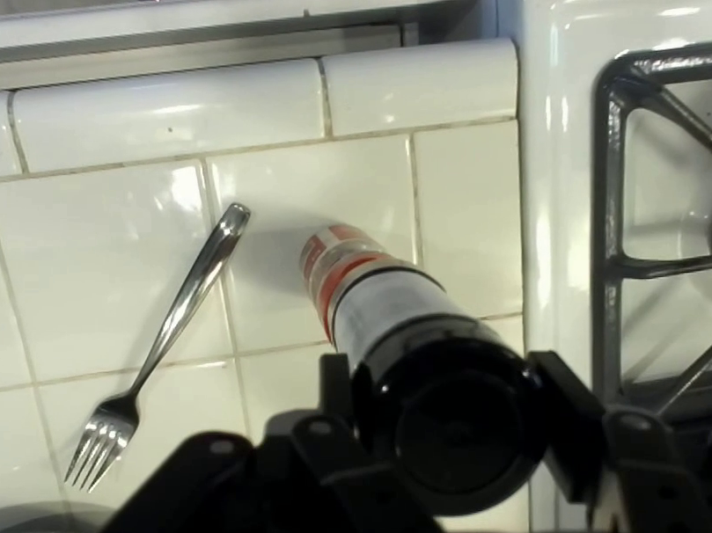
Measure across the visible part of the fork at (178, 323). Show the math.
Physical size ≈ 18.1 cm
Edges: (72, 485), (250, 215)
Apparent size = √((250 − 72)² + (485 − 215)²) = 323 px
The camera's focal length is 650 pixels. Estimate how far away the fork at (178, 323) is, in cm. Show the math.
Depth = focal length × physical size ÷ apparent size = 650 × 18.1 ÷ 323 = 36.4 cm
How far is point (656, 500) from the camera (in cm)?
9.5
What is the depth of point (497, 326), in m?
0.380
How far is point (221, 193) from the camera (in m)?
0.342
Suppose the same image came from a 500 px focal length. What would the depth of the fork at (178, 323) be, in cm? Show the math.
Depth = focal length × physical size ÷ apparent size = 500 × 18.1 ÷ 323 = 28.0 cm
